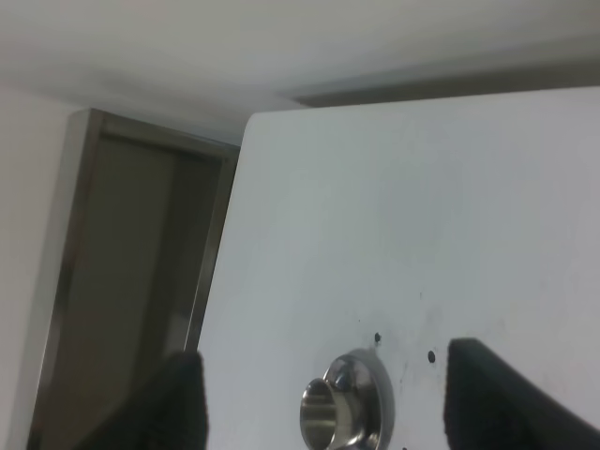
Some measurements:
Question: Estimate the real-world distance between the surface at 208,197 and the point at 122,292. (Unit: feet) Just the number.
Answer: 1.2

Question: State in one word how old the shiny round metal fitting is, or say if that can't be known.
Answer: Unknown

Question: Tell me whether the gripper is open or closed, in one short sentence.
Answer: The gripper is open.

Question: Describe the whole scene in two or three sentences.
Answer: A large, plain white panel fills much of the view at a tilt, with a shiny, rounded metal fitting and a few small dark spots near the bottom. To its left is a dark, greyish-brown area edged by a frame, and pale grey surfaces stretch across the top. Two blurry dark gripper fingers reach in from the bottom edge.

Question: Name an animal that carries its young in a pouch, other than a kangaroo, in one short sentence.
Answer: A wombat carries its young in a pouch.

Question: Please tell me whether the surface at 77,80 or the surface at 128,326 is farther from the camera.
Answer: surface at 128,326

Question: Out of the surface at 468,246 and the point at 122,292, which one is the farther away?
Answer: point at 122,292

